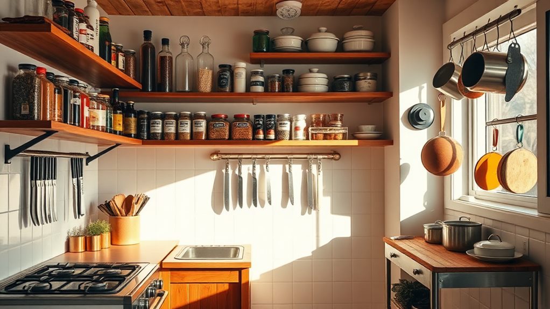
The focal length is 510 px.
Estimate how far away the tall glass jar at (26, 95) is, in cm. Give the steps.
Edge pixels: (26, 63), (25, 120)
True span across the view ≈ 21.2 cm
Span in pixels = √((26 - 25)² + (120 - 63)²) = 57 px
Distance = focal length · true span / span in pixels = 510 · 21.2 / 57 = 189.7 cm
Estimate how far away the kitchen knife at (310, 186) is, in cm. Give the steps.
Edge pixels: (309, 157), (311, 209)
True span across the view ≈ 33.0 cm
Span in pixels = √((311 - 309)² + (209 - 157)²) = 52 px
Distance = focal length · true span / span in pixels = 510 · 33.0 / 52 = 323.7 cm
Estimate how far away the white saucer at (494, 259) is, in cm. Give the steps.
Edge pixels: (466, 254), (523, 256)
True span across the view ≈ 22.5 cm
Span in pixels = √((523 - 466)² + (256 - 254)²) = 57 px
Distance = focal length · true span / span in pixels = 510 · 22.5 / 57 = 201.3 cm
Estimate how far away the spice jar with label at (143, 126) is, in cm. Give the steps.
Edge pixels: (143, 110), (143, 139)
True span across the view ≈ 17.5 cm
Span in pixels = 139 - 110 = 29 px
Distance = focal length · true span / span in pixels = 510 · 17.5 / 29 = 307.8 cm
